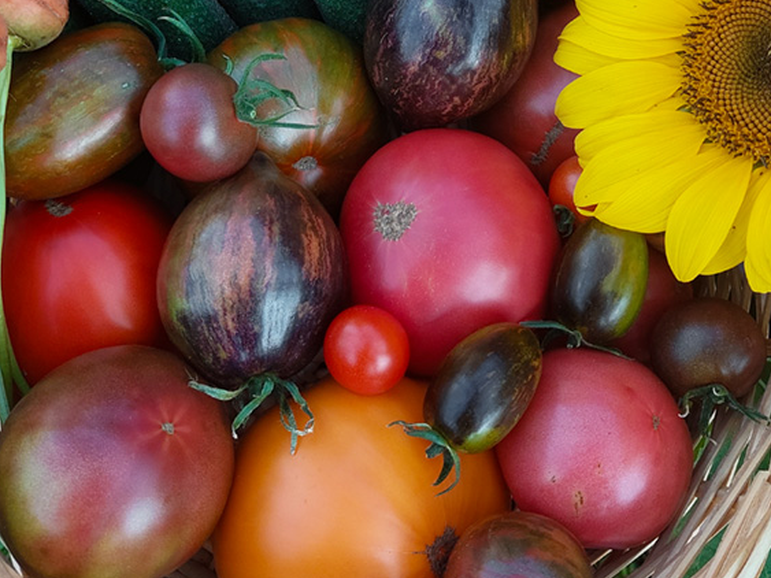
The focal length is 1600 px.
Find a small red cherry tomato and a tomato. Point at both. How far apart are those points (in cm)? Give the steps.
Small red cherry tomato: at (366, 349), depth ≈ 52.9 cm
Tomato: at (340, 521), depth ≈ 52.3 cm
Offset across the image ≈ 5.6 cm
Depth offset = 52.9 - 52.3 = 0.6 cm
Straight-line distance = sqrt(offset across the image^2 + depth offset^2) = sqrt(5.6^2 + 0.6^2) = 5.6 cm
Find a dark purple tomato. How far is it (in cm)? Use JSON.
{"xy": [111, 471], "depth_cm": 50.2}
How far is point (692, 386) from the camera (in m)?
0.544
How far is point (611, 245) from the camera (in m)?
0.542
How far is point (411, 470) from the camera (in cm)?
53.3
